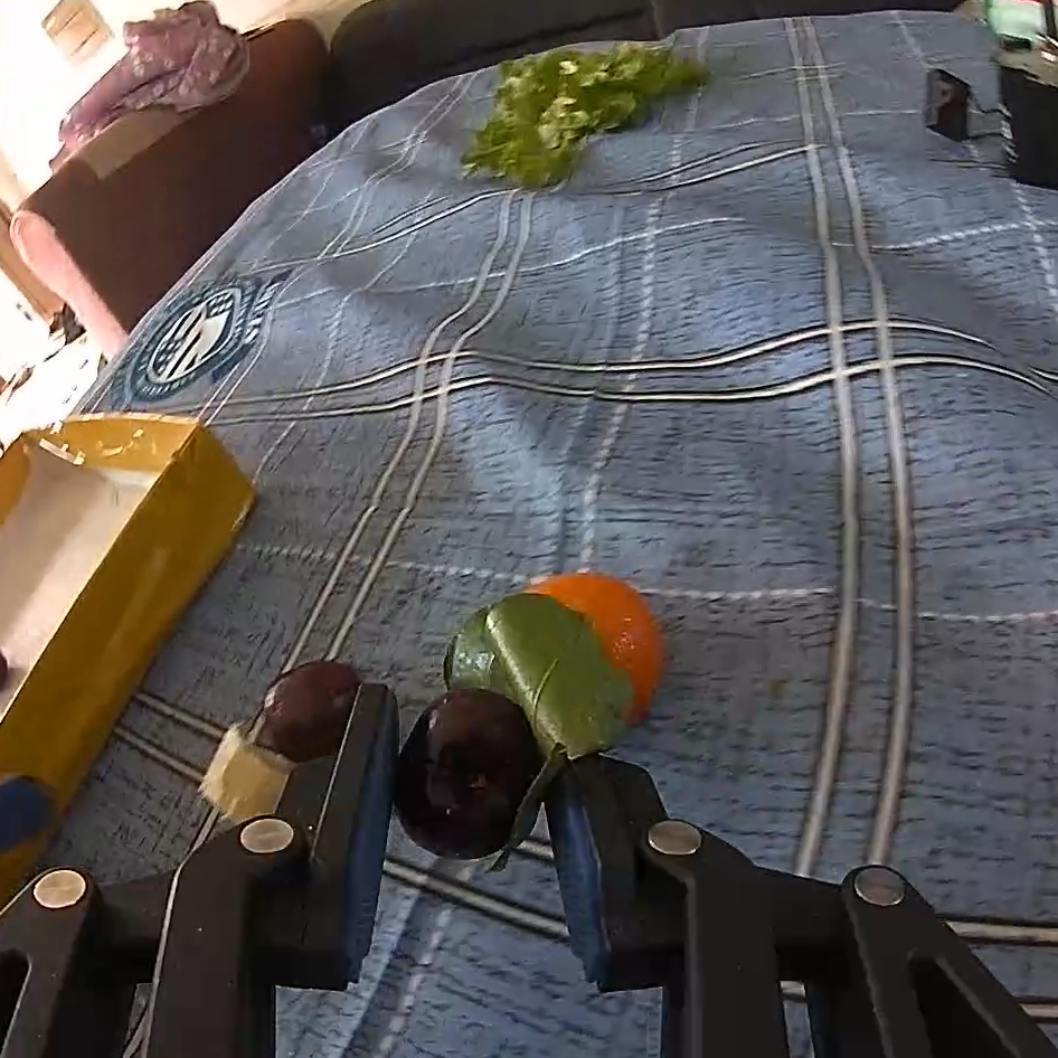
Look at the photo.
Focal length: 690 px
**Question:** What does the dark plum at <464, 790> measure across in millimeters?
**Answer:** approx. 22 mm

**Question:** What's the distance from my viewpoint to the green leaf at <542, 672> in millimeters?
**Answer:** approx. 114 mm

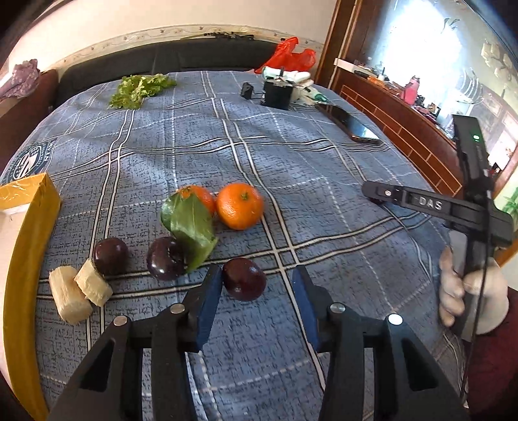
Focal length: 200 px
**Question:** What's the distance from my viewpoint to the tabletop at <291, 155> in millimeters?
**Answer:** approx. 230 mm

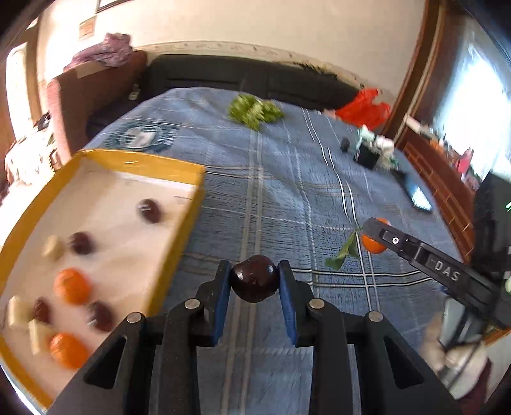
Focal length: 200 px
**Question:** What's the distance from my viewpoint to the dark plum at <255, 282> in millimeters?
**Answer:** approx. 105 mm

